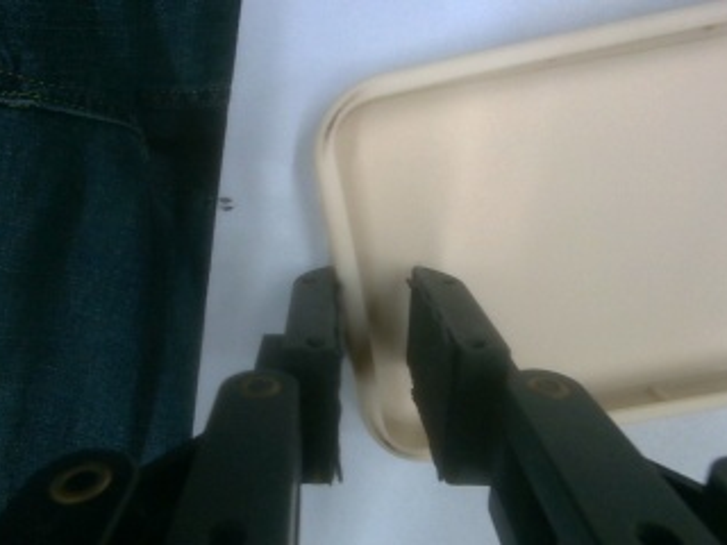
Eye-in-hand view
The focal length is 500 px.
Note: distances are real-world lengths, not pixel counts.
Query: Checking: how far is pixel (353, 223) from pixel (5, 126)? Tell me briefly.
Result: Around 10.4 cm, point to point.
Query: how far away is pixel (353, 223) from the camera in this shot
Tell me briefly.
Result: Maybe 10.9 cm.
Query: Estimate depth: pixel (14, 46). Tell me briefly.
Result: Somewhere near 12.7 cm.
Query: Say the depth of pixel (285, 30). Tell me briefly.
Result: Roughly 9.8 cm.
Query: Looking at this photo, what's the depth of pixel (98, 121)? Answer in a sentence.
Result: It's about 15.4 cm away.
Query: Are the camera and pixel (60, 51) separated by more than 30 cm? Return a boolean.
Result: False
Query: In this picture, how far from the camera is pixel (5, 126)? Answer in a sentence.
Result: It's 12.9 cm away.
